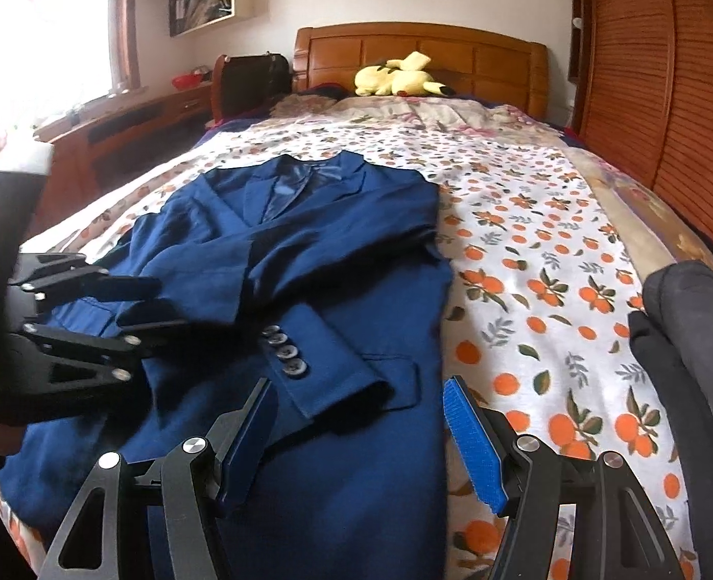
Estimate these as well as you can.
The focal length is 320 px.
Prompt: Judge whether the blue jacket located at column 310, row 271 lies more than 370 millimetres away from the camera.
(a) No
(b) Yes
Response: (a) No

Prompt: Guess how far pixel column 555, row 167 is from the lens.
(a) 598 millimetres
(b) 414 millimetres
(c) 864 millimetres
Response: (a) 598 millimetres

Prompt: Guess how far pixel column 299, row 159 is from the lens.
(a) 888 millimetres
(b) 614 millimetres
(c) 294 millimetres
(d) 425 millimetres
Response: (b) 614 millimetres

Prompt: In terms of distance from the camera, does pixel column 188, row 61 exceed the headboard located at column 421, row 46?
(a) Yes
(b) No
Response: (a) Yes

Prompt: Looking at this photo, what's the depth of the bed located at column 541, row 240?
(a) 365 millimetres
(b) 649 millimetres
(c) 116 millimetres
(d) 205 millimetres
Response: (a) 365 millimetres

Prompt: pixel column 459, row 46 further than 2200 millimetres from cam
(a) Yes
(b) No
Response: (b) No

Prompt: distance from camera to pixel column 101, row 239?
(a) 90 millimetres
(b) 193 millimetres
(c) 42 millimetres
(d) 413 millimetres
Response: (d) 413 millimetres

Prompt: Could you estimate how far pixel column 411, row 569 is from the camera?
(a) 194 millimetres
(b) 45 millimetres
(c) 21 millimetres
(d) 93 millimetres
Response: (d) 93 millimetres

